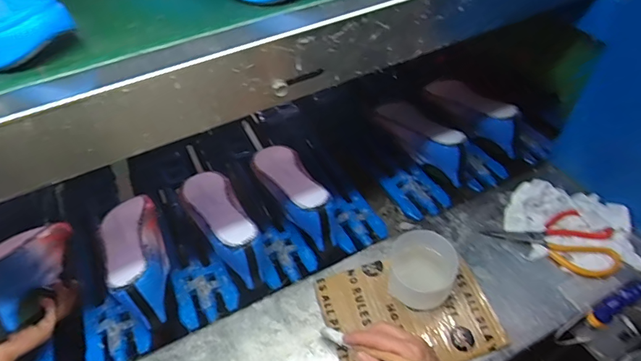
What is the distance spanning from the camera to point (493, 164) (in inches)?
33.62

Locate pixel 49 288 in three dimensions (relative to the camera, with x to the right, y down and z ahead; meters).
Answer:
(-0.405, 0.161, 0.618)

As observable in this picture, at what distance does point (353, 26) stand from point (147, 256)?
45.8cm

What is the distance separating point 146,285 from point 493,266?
1.733 ft

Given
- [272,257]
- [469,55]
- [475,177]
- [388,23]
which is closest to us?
[388,23]

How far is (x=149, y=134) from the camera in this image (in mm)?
396

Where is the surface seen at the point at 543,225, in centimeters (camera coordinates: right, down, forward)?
(37.4, 7.6, 69.5)

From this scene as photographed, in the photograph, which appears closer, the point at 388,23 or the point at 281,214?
the point at 388,23

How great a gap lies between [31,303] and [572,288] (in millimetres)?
788

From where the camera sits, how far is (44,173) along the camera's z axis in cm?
37.1

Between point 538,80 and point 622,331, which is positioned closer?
point 622,331

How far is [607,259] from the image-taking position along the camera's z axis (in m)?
0.65

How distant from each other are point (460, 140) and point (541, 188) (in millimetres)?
158

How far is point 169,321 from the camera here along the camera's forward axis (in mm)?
648

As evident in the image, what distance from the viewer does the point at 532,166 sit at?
83.7 cm

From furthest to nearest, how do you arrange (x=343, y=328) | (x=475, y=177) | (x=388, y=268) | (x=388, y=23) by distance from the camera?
(x=475, y=177) > (x=388, y=268) > (x=343, y=328) > (x=388, y=23)

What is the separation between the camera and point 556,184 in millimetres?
762

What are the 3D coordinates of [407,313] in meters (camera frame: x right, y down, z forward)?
(0.127, 0.192, 0.600)

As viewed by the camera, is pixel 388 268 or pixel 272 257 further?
pixel 272 257

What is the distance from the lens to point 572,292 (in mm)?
626

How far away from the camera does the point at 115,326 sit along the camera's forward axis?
0.64 meters

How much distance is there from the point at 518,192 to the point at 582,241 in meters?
0.12

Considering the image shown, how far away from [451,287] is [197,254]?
0.43 metres
